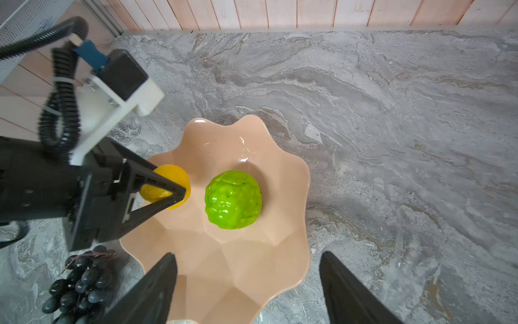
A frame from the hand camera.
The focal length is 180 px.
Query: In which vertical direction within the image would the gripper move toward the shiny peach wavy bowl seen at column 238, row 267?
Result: Down.
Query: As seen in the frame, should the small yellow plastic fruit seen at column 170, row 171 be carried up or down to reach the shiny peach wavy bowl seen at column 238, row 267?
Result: Down.
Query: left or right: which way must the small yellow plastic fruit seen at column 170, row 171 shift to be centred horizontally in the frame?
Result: Right.
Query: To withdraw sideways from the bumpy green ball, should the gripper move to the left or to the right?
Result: Right.
